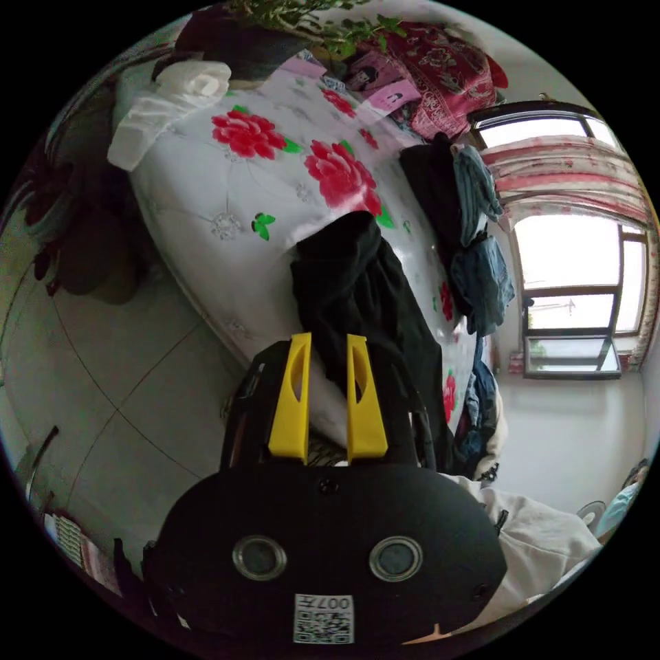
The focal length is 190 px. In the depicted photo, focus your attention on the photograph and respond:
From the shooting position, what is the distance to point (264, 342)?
0.804 ft

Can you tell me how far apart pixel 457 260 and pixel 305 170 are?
0.665 m

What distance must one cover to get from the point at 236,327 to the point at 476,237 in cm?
85.4

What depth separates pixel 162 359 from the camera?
0.750 metres

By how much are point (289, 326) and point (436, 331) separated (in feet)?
1.814

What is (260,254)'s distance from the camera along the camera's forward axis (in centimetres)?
22.4

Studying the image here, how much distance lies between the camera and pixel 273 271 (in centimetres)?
23.6

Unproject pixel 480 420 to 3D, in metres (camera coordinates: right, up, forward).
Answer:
(0.821, -0.474, 0.818)

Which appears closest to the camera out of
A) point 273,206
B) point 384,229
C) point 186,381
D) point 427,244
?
point 273,206

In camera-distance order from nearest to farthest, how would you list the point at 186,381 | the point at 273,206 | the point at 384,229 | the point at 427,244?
1. the point at 273,206
2. the point at 384,229
3. the point at 427,244
4. the point at 186,381

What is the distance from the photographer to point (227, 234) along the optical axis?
0.644 feet

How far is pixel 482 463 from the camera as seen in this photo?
0.670 meters

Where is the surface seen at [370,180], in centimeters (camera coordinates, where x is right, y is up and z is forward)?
(9.7, 39.4, 39.4)

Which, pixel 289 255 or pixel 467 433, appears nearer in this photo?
pixel 289 255

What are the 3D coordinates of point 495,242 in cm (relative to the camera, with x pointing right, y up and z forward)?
(70.2, 40.0, 59.6)

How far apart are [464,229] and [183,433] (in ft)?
5.357

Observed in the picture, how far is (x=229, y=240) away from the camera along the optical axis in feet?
0.653

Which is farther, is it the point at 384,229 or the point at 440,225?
the point at 440,225

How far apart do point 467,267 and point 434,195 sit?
0.300 metres

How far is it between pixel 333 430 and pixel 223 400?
0.930 meters

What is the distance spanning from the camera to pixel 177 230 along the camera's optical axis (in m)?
0.172

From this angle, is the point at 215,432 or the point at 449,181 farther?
the point at 215,432

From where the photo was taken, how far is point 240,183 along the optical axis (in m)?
0.198
